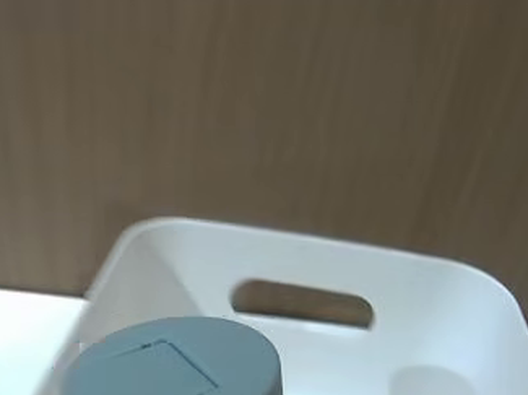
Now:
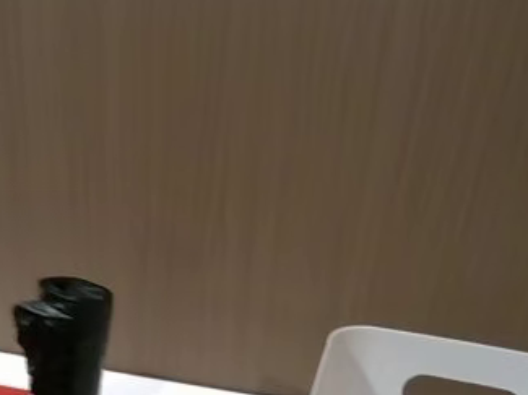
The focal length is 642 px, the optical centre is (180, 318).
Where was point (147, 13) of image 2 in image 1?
out of view
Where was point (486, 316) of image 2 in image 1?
[342, 193]
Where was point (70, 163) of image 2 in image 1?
out of view
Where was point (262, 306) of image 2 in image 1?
[67, 188]
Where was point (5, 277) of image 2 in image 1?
out of view
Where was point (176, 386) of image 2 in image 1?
out of view
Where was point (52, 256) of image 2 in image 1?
out of view
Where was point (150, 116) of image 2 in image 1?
out of view
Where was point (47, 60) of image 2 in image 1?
out of view
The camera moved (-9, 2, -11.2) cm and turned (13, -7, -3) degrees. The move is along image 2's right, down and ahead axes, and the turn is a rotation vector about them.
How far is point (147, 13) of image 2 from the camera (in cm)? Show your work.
In image 1: out of view, so can't triangulate
Estimated depth ≈ 47.6 cm
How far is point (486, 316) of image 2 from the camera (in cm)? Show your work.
In image 1: (342, 193)
Lens distortion: small
Corrected for the turn = (342, 193) rotated by (-13, 7, 3) degrees = (428, 349)
Parallax in x = 428 − 486 = -58 px
Pixels from centre = 428 − 180 = 248 px
Depth = (focal length × move right − pixels from centre × move ahead) / parallax = (642 × (-9) − 248 × (-11.2)) / (-58) = (-5778 − (-2777.6)) / (-58) = -3000.4 / (-58) = 51.7 cm
